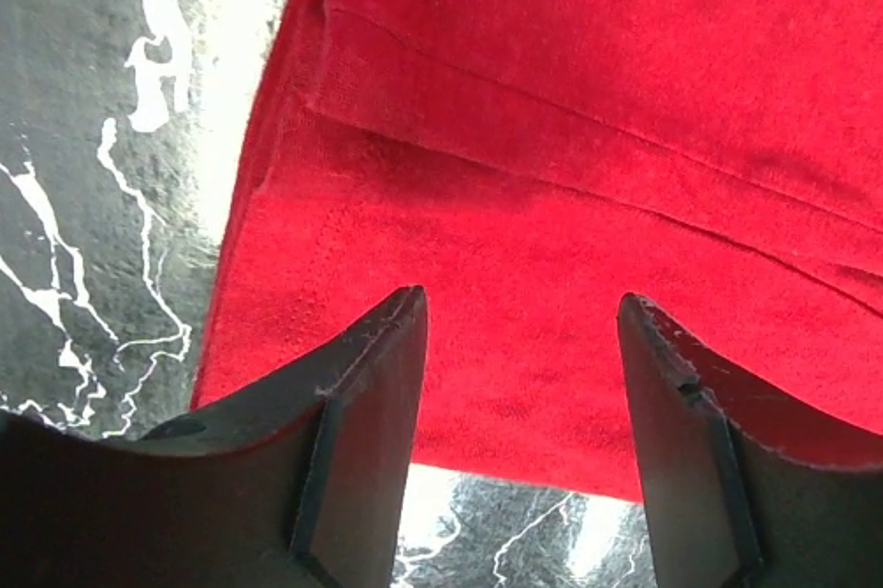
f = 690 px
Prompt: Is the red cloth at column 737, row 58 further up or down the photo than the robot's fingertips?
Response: In the photo, the red cloth at column 737, row 58 appears further up.

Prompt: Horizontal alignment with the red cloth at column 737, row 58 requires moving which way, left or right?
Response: The red cloth? right.

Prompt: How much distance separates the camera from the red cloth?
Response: About 6.7 in.

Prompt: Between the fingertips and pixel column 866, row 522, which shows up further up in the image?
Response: The fingertips are further up in the image.

